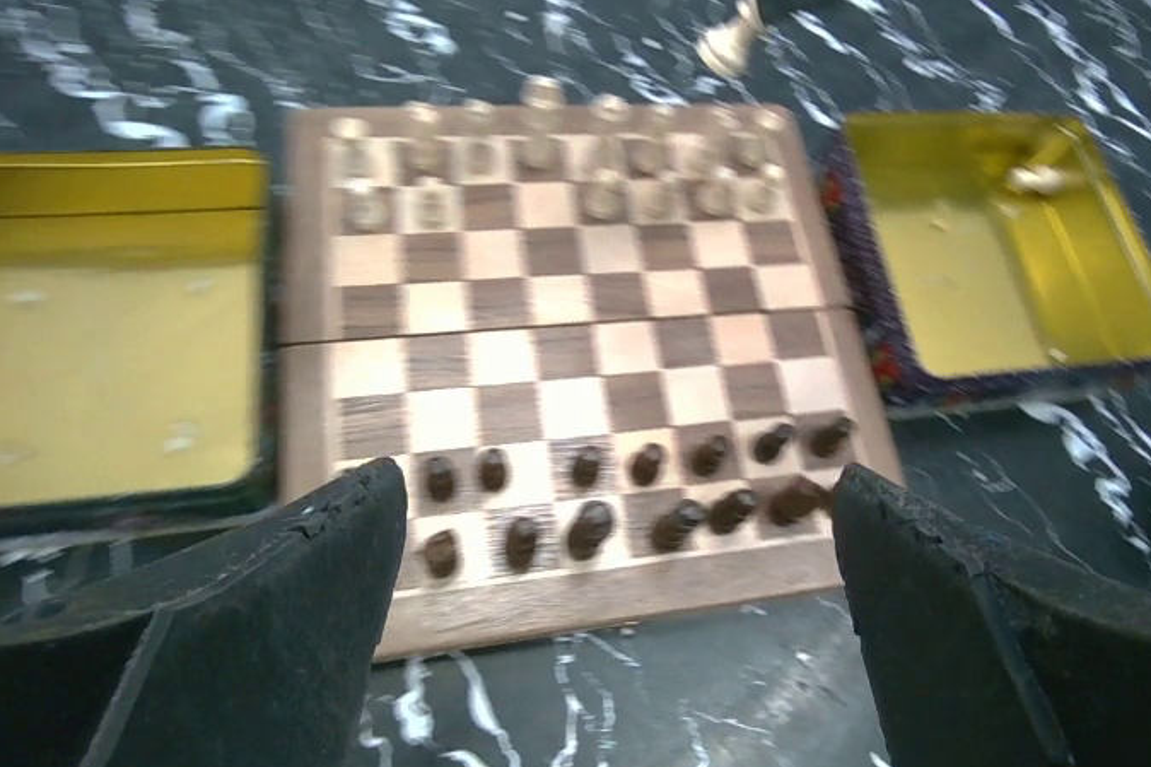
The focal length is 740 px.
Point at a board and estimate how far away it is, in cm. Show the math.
Position in the image: (528, 332)
Edges: (286, 394), (849, 313)
Apparent span = √((849 − 286)² + (394 − 313)²) = 569 px
Real span ≈ 28.4 cm
Depth = focal length × real span / apparent span = 740 × 28.4 / 569 = 36.9 cm
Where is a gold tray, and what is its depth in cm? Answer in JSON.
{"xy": [91, 250], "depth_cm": 36.6}
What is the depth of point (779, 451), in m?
0.347
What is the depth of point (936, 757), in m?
0.099
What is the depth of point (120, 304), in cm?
35.8
